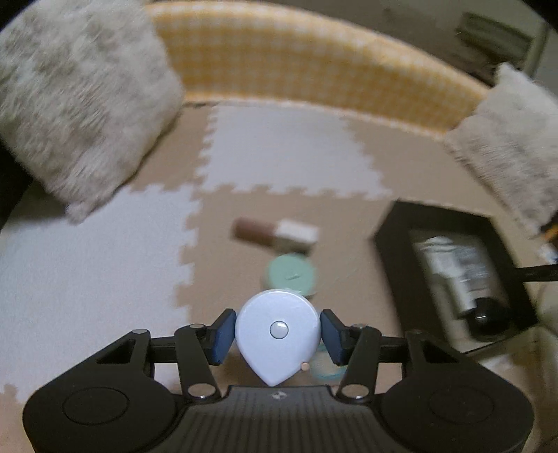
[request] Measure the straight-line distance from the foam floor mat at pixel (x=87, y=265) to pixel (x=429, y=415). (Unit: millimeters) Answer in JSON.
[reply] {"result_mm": 309}
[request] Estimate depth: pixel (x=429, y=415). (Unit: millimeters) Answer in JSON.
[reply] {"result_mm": 45}
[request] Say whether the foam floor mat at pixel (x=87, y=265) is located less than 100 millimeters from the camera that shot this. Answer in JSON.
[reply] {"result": false}
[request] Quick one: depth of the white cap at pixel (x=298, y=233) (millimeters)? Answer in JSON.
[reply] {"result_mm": 260}
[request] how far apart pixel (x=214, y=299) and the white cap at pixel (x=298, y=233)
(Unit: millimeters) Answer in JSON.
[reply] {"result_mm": 104}
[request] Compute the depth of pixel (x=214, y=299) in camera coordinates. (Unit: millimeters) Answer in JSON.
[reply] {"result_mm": 237}
